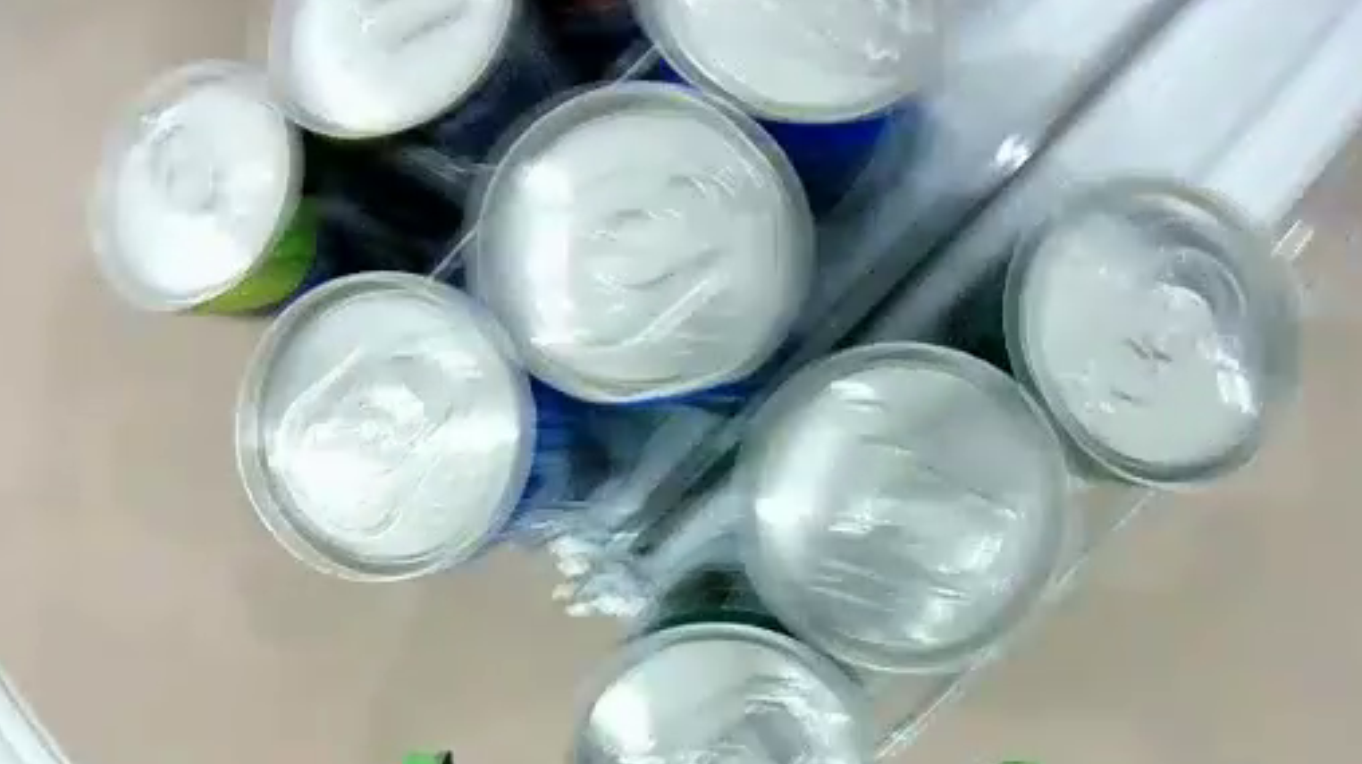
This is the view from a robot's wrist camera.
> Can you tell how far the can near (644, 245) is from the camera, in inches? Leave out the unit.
5.8
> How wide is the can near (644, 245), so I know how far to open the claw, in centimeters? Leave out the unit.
5.5
